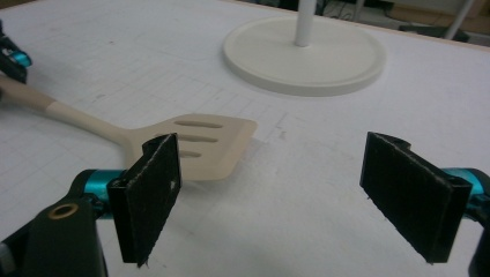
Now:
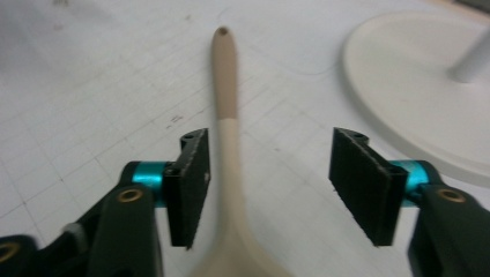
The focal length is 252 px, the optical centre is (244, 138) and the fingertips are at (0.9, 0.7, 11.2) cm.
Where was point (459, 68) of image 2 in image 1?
[297, 39]
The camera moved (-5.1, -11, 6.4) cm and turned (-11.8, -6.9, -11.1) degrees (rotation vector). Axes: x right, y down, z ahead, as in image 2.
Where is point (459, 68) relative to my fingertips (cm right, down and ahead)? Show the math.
In image 1: (297, 39)
Lens distortion: small
Without the rotation = (297, 39) rotated by (11.8, 6.9, 11.1) degrees = (364, -15)
Parallax in x = 364 - 459 = -95 px
Pixels from centre = 364 - 244 = 120 px
Depth = (focal length · move right - pixels from centre · move ahead) / parallax = (252 · (-5.1) - 120 · 6.4) / (-95) = (-1285.2 - 768) / (-95) = -2053.2 / (-95) = 21.6 cm
Right of the camera ≈ 18.6 cm
Down from the camera ≈ -6.1 cm
From the fingertips = (right, down, depth) - fingertips = (18.6, -6.1, 21.6) - (0.9, 0.7, 11.2) = (17.7, -6.8, 10.4) cm
Would the fingertips close on that exact spot? no
